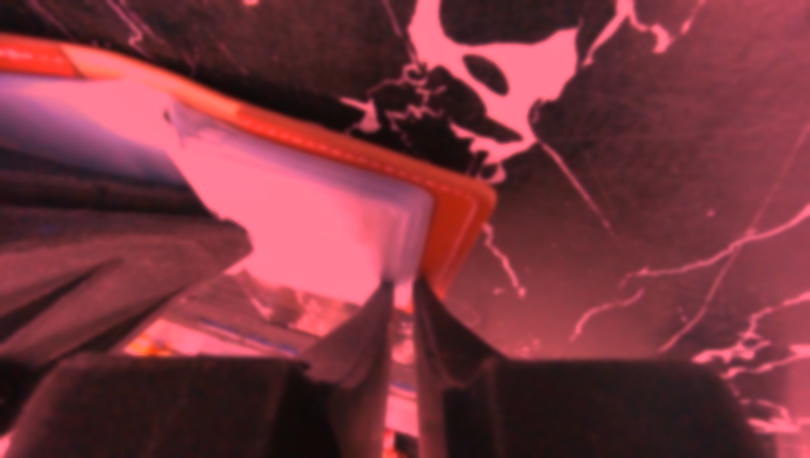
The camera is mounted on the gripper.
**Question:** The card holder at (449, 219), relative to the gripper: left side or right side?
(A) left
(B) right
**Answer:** (B) right

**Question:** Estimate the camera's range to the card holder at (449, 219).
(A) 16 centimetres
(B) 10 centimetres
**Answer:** (B) 10 centimetres

